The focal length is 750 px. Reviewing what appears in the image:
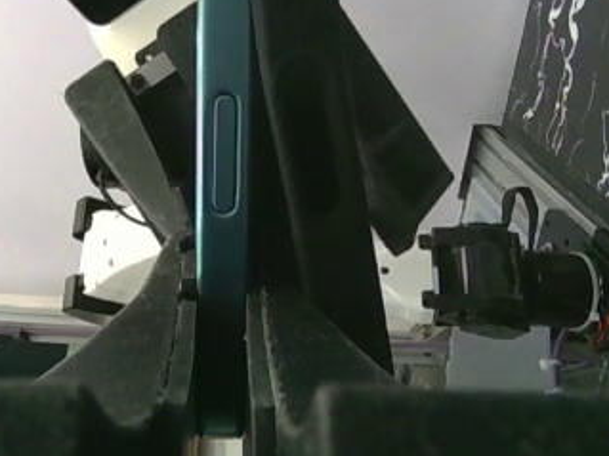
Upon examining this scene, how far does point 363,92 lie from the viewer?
0.812 feet

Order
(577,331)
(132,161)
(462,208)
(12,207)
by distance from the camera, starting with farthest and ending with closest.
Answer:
(462,208), (12,207), (577,331), (132,161)

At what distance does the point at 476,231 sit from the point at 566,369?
0.581 feet

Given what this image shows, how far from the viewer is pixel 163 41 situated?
0.853ft

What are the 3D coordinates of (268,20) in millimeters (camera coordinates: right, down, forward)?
(-5, -28, 100)

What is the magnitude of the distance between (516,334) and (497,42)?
0.383m

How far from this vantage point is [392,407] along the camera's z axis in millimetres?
35

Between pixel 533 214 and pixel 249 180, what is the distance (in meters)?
0.688

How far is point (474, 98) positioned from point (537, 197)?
0.173 meters

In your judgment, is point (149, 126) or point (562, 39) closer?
point (149, 126)

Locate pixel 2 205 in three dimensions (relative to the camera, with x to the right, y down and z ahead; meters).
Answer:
(-0.358, -0.026, 0.862)

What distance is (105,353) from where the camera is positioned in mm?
86

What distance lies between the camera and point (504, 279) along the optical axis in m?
0.594

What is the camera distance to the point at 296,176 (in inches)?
4.23

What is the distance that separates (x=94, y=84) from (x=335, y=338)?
18.2 centimetres

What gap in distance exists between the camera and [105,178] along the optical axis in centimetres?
35.2

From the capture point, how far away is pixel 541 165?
2.483 ft

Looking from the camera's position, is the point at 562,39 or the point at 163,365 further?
the point at 562,39

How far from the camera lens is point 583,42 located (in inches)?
27.02

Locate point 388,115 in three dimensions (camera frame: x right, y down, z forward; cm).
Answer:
(2.8, -3.8, 25.0)

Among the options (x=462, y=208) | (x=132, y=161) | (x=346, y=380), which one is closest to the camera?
(x=346, y=380)

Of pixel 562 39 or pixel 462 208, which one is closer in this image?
pixel 562 39

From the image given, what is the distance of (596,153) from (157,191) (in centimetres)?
52.4
